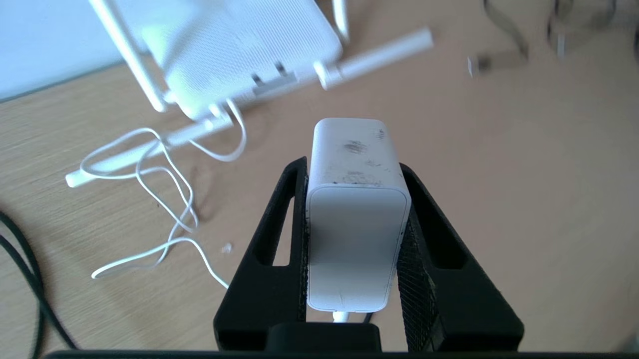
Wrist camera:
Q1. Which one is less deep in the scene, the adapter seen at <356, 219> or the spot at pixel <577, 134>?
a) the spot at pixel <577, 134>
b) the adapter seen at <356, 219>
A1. b

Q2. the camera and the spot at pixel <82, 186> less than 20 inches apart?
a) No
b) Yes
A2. b

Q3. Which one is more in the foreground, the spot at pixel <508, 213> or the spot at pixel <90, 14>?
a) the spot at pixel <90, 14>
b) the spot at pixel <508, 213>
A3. a

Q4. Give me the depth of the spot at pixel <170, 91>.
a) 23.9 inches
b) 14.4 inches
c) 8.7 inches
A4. b

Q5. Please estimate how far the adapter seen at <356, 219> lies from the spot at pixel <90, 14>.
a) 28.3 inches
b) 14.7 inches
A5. b

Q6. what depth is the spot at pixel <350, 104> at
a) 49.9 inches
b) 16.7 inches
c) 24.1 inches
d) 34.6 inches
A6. b

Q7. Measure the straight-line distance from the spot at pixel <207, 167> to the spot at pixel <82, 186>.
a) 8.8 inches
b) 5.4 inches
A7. b

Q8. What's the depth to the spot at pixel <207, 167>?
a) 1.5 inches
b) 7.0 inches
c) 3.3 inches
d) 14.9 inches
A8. d

